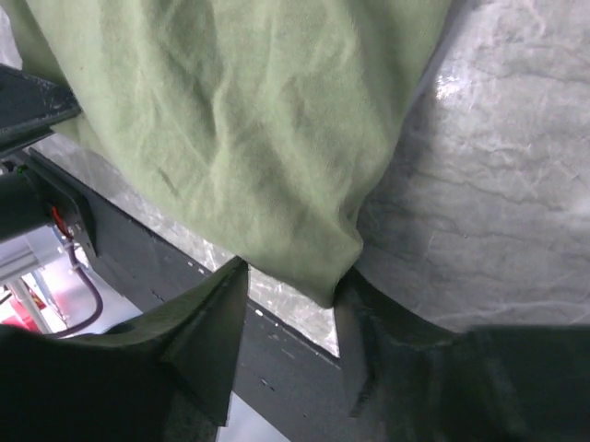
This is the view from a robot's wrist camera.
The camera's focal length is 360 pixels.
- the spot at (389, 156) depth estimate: 0.096 metres
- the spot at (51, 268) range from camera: 0.627 metres
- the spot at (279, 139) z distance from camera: 0.105 metres
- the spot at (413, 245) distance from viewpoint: 0.123 metres
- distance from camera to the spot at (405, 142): 0.109 metres
